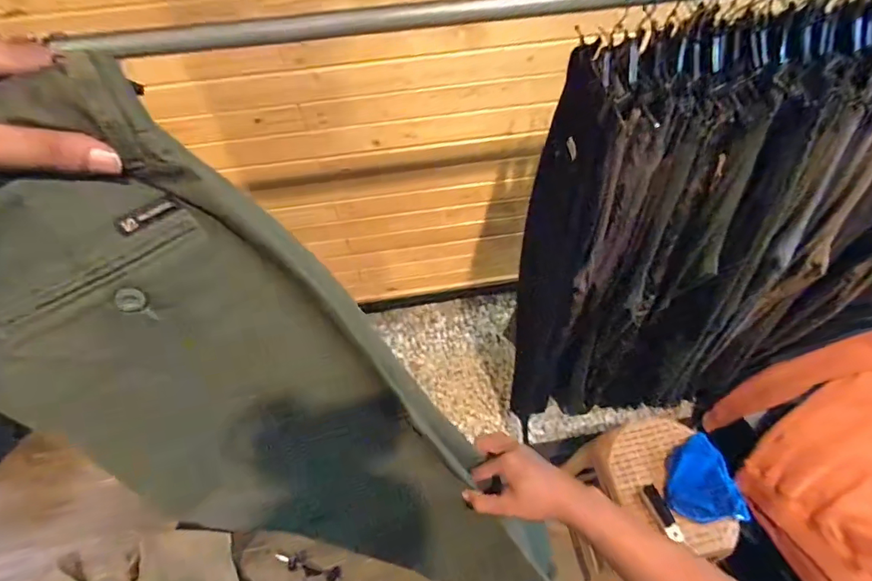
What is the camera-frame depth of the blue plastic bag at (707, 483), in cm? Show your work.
Edges: (703, 432), (703, 524)
Physical size across the line of sight: about 21.1 cm
Size in pixels = 524 - 432 = 92 px
Focal length: about 460 px
Depth = focal length * physical size / size in pixels = 460 * 21.1 / 92 = 105.5 cm
